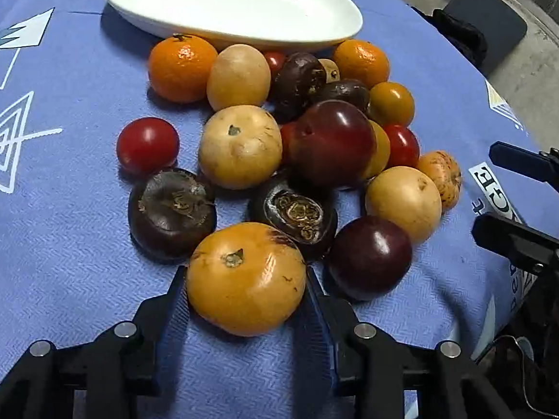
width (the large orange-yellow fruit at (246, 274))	43mm.
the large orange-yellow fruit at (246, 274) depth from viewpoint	97mm.
